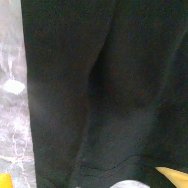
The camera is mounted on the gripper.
- How far must the jaws travel forward to reach the level of the t-shirt at 120,86? In inches, please. Round it. Write numbers in words.
- two inches
- Which way to the t-shirt at 120,86 from the tool tip, left or right?
- right
